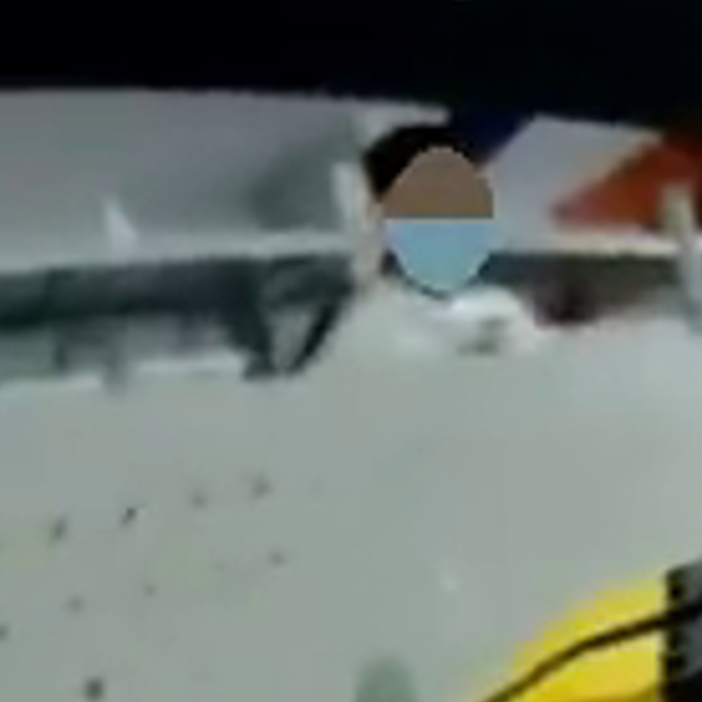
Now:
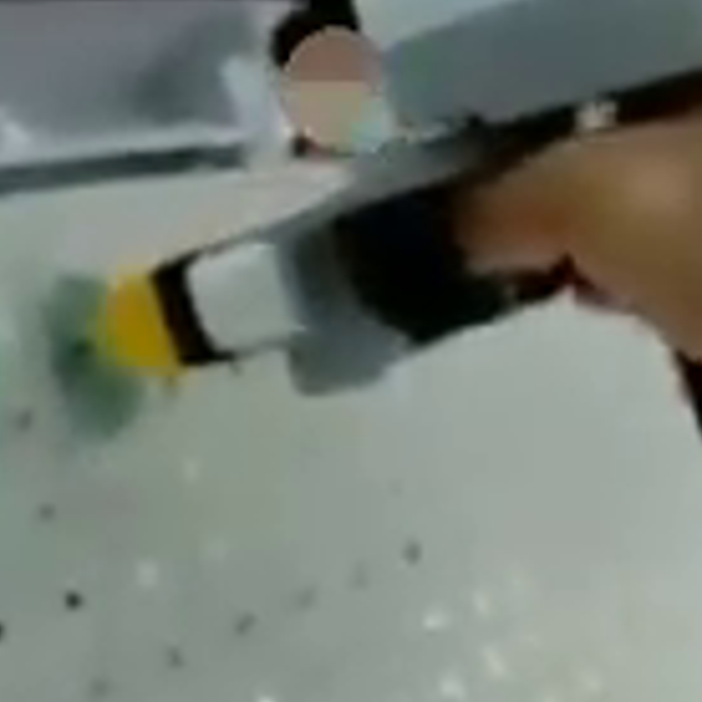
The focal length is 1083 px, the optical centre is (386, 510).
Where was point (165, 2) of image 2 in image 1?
[288, 104]
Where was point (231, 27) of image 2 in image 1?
[344, 137]
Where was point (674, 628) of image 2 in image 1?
out of view
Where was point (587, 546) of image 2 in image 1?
out of view
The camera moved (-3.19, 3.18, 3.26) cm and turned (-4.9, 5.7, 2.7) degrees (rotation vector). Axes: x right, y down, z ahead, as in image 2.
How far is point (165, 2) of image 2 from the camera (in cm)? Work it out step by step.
In image 1: (288, 104)
Lens distortion: too large to triangulate
Estimated depth: about 331.3 cm
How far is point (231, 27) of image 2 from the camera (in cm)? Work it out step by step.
In image 1: (344, 137)
Lens distortion: too large to triangulate
Estimated depth: about 332.2 cm
